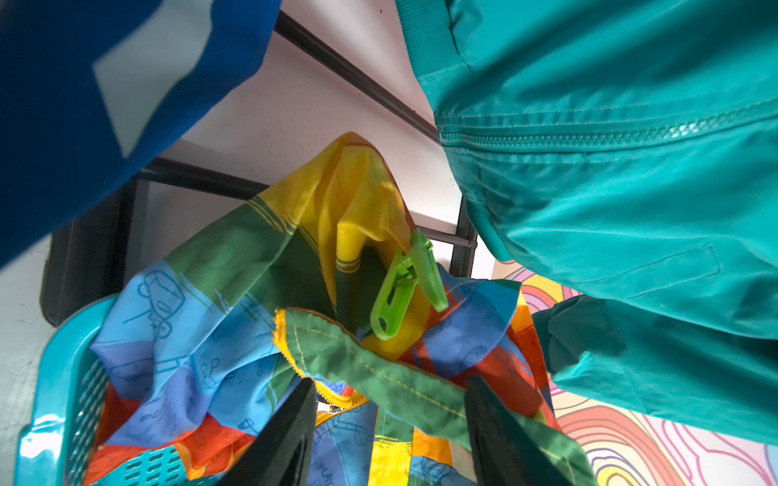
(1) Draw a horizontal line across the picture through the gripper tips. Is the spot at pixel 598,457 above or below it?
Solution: below
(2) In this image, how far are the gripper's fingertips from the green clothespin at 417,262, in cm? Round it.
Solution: 5 cm
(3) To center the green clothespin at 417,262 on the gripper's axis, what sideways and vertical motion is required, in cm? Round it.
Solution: right by 1 cm and up by 3 cm
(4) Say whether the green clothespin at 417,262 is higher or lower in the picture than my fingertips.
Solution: higher
